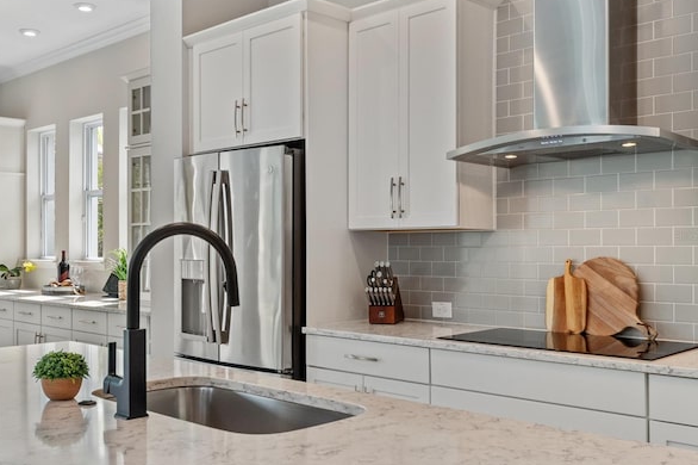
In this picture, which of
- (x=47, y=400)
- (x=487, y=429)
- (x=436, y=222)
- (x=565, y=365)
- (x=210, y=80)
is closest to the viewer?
(x=487, y=429)

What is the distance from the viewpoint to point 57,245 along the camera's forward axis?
7175 mm

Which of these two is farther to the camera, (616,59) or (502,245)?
(502,245)

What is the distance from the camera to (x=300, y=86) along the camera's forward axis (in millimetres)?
3685

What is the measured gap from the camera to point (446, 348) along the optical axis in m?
3.02

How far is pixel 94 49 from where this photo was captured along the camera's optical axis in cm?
680

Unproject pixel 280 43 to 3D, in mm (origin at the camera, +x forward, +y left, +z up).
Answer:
(3767, 340, 936)

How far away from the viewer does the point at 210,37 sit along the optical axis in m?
4.13

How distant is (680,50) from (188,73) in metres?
2.53

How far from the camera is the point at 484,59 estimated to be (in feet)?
11.7

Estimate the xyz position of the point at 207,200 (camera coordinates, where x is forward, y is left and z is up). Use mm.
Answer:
(3936, 733, 164)

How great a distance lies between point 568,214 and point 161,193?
2256mm

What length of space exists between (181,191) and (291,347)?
3.59 ft

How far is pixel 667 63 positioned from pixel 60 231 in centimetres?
578

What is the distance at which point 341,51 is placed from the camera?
12.6 feet

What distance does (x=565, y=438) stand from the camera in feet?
4.77

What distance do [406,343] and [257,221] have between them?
1.01m

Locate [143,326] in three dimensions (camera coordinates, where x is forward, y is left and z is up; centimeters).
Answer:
(502, 136, -62)

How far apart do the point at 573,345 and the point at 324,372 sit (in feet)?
3.88

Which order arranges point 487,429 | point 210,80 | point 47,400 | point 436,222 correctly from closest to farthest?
point 487,429 → point 47,400 → point 436,222 → point 210,80

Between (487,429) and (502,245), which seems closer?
(487,429)

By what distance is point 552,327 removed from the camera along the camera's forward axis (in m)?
3.31

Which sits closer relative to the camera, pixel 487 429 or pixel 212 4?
pixel 487 429
